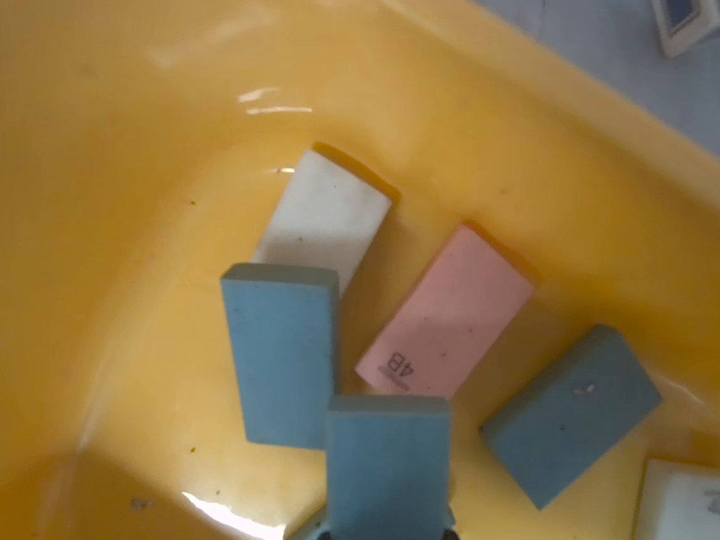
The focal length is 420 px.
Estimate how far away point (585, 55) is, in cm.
11.6
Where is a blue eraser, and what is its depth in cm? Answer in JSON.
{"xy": [387, 481], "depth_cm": 8.3}
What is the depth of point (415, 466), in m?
0.083
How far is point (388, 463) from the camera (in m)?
0.082
